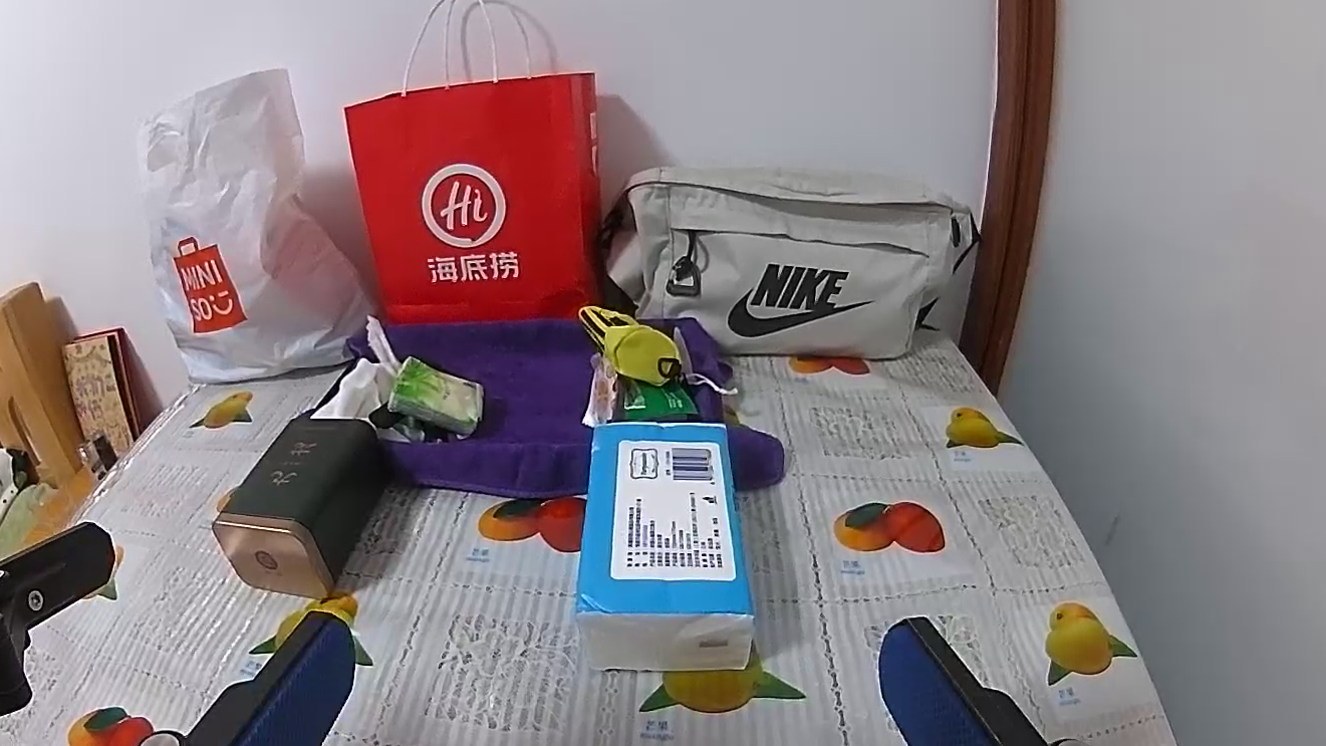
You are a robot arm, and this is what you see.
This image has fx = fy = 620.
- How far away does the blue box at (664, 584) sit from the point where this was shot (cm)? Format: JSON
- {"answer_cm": 30.3}
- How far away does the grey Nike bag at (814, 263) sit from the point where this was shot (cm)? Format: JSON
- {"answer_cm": 54.9}
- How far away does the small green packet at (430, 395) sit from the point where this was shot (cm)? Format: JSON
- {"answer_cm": 47.7}
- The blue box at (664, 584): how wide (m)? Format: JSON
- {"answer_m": 0.086}
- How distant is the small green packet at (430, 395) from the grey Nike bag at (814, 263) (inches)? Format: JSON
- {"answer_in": 14.5}
